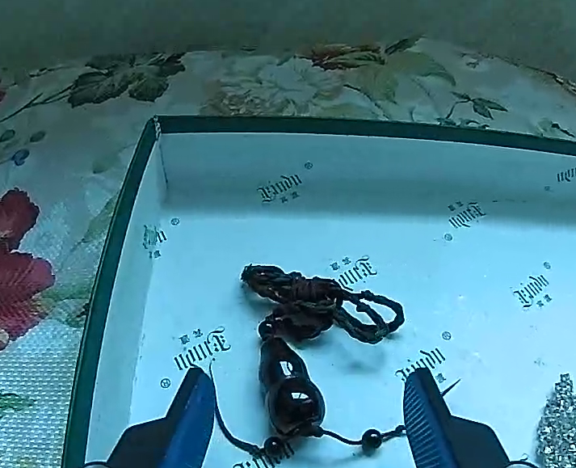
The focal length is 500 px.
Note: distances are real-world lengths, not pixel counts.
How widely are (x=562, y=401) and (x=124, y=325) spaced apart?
14.6 cm

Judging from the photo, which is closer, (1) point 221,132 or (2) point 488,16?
(1) point 221,132

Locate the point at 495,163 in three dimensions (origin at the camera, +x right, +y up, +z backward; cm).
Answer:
(8.5, 3.0, -19.1)

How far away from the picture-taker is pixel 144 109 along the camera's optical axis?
0.267 metres

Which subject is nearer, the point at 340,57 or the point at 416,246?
the point at 416,246

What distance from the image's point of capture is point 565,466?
5.08 inches

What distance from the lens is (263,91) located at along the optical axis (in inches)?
10.75

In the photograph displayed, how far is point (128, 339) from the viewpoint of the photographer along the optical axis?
0.150 meters

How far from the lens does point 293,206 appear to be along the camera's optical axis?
19.8 cm

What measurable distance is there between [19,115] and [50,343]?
175 millimetres

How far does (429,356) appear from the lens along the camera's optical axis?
16.0cm

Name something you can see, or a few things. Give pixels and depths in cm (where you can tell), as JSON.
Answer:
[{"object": "black pendant necklace", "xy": [289, 394]}, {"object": "shallow white box", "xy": [116, 254], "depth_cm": 14.7}]

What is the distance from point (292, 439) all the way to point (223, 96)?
19.6 centimetres

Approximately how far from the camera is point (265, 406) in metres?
0.147

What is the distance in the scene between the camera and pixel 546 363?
6.24 inches

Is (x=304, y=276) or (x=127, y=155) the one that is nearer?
(x=304, y=276)

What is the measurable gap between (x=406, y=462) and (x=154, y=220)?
0.123 metres

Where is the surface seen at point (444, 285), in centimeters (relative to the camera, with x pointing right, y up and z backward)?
(5.8, -1.9, -17.8)
